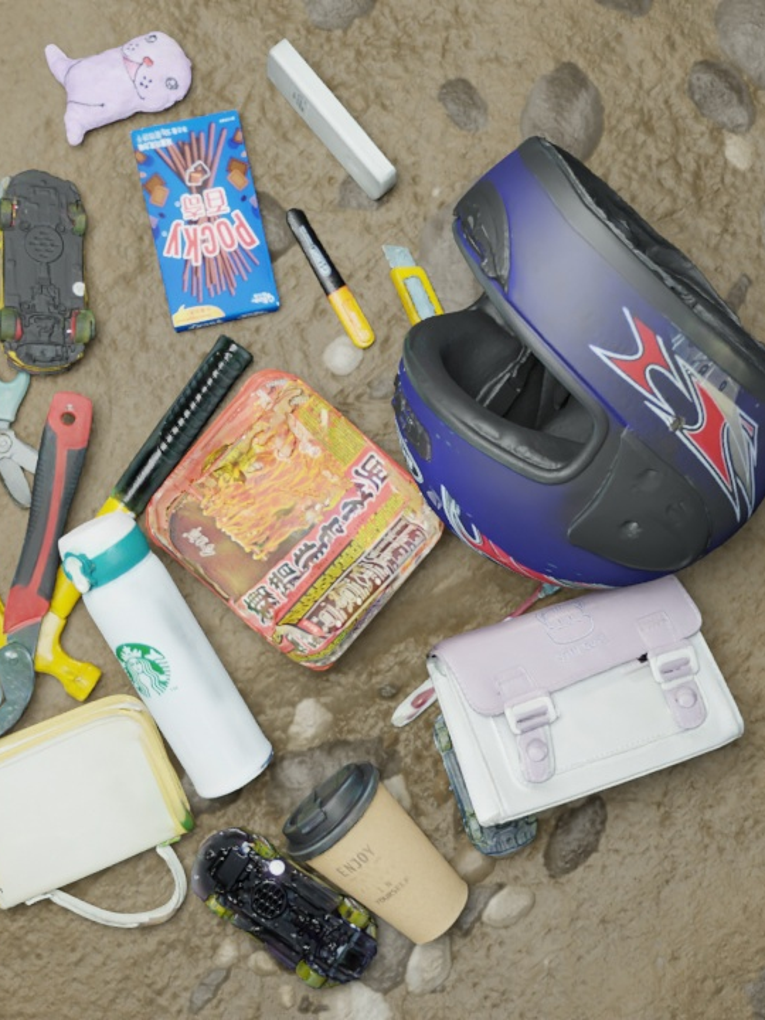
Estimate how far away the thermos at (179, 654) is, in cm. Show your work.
Opposite edges: (86, 522), (244, 784)
True span across the line of sight ≈ 22.7 cm
Span in pixels = √((244 - 86)² + (784 - 522)²) = 306 px
Focal length ≈ 1300 px
Depth = focal length × true span / span in pixels = 1300 × 22.7 / 306 = 96.4 cm
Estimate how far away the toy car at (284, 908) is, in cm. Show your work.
Opposite edges: (199, 849), (369, 965)
True span across the line of sight ≈ 15.9 cm
Span in pixels = √((369 - 199)² + (965 - 849)²) = 206 px
Depth = focal length × true span / span in pixels = 1300 × 15.9 / 206 = 100.3 cm
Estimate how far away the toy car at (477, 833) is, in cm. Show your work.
Opposite edges: (432, 734), (532, 842)
True span across the line of sight ≈ 11.5 cm
Span in pixels = √((532 - 432)² + (842 - 734)²) = 147 px
Depth = focal length × true span / span in pixels = 1300 × 11.5 / 147 = 101.7 cm
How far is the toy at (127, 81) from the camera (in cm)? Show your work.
Opposite edges: (65, 94), (190, 61)
True span across the line of sight ≈ 9.9 cm
Span in pixels = √((190 - 65)² + (94 - 61)²) = 129 px
Depth = focal length × true span / span in pixels = 1300 × 9.9 / 129 = 99.8 cm
